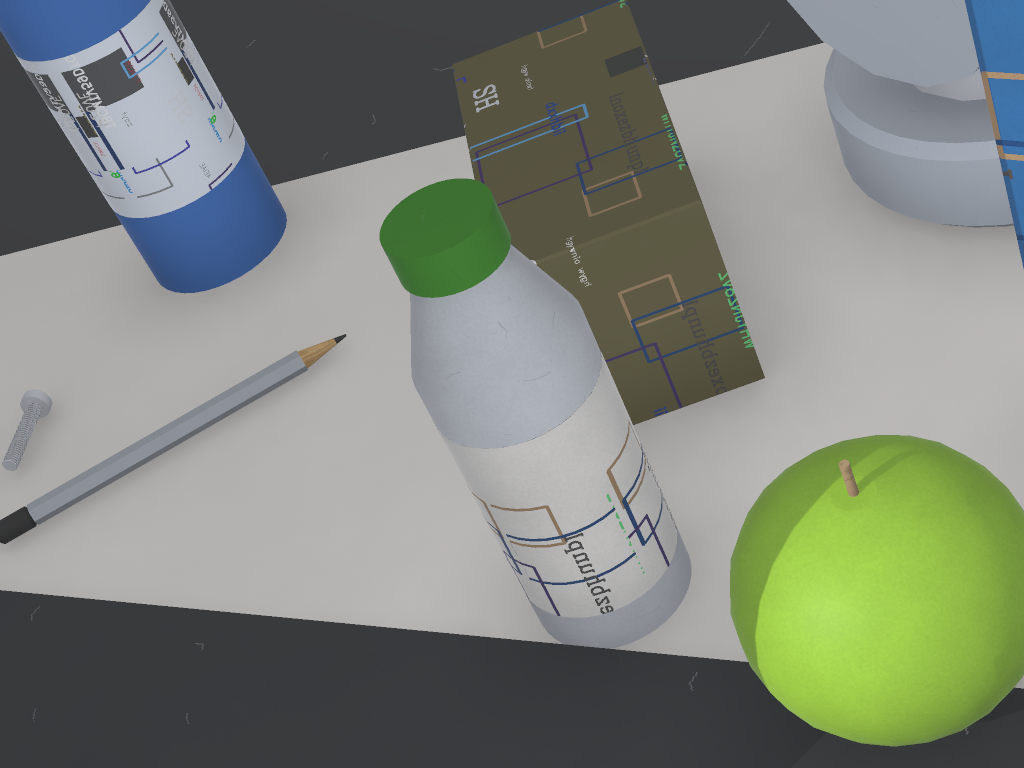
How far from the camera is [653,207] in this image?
53.0 centimetres

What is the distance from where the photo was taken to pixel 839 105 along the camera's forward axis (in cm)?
60.4

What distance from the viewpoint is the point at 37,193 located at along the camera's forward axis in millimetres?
971

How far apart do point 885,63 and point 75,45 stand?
28.7 centimetres

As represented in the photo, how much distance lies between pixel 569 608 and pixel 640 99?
171mm

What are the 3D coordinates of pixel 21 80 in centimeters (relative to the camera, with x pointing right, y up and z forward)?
(-25.2, 15.6, 92.1)

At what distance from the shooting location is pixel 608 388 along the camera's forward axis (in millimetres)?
472

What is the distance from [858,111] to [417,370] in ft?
0.696

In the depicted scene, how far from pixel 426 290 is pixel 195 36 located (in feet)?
1.638

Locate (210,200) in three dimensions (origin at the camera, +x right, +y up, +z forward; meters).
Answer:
(-0.117, 0.071, 0.699)

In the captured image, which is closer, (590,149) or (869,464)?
(869,464)

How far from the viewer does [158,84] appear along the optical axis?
0.668 metres

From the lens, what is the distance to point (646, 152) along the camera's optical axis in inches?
21.71

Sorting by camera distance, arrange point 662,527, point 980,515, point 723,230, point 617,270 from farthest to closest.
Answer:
point 723,230, point 617,270, point 662,527, point 980,515

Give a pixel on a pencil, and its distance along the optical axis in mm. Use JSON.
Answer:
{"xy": [162, 440], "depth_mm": 648}

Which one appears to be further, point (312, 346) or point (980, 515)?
point (312, 346)

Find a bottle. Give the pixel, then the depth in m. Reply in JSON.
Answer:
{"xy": [534, 421], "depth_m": 0.455}

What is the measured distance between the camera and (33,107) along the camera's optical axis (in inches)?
36.69

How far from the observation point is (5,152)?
953 millimetres
